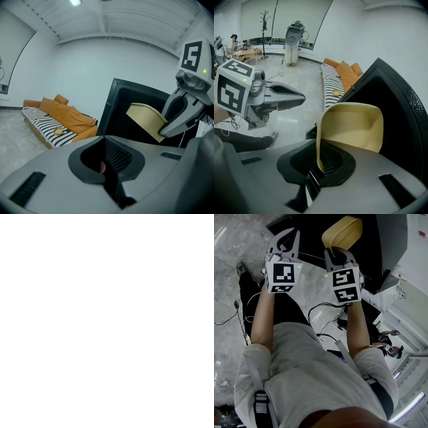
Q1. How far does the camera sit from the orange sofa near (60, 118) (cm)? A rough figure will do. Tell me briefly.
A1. The orange sofa near (60, 118) sits about 99 cm away.

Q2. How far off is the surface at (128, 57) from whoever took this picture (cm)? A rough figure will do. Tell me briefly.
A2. Maybe 115 cm.

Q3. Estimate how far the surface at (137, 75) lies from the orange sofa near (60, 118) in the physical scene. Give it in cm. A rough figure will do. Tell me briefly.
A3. It comes to 172 cm.

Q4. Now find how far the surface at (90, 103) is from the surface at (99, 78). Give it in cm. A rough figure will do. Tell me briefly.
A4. Around 52 cm.

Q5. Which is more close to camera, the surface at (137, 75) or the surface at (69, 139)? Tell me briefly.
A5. That's the surface at (69, 139).

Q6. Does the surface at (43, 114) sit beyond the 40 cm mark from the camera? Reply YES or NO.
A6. YES

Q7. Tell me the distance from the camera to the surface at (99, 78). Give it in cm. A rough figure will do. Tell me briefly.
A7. 120 cm from the camera.

